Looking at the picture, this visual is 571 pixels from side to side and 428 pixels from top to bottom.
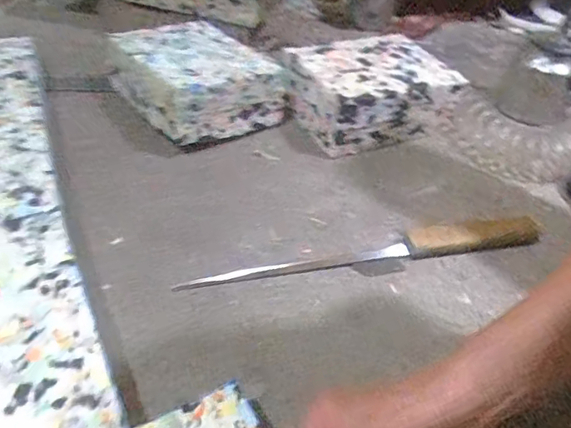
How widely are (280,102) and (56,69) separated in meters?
0.359

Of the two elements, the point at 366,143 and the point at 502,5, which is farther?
the point at 502,5

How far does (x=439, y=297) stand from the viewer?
0.502 m

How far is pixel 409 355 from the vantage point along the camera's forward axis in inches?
17.32

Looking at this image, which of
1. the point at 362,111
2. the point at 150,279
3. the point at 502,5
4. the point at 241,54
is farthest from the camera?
the point at 502,5

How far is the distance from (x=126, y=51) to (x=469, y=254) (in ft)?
1.674

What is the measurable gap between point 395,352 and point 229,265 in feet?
0.607

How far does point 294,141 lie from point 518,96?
1.217 ft

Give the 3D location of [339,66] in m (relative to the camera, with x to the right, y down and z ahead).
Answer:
(0.075, -0.205, 0.673)

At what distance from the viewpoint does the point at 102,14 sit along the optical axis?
2.995 feet

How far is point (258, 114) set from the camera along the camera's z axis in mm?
662

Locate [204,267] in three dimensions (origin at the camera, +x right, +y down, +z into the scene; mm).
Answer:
(-83, 55, 496)

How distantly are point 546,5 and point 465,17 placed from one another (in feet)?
0.683

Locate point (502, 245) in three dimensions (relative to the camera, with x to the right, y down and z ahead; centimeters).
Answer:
(24.9, 3.6, 55.8)

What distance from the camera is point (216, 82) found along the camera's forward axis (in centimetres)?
59.5

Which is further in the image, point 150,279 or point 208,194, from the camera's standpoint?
point 208,194

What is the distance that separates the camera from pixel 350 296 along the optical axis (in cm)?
49.1

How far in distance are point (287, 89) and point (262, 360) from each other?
0.390m

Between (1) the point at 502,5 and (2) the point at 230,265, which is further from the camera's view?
(1) the point at 502,5

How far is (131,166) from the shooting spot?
601 millimetres

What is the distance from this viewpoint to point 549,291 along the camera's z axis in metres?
0.302

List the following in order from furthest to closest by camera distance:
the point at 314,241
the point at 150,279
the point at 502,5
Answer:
the point at 502,5 > the point at 314,241 > the point at 150,279

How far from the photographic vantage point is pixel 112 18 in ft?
2.965
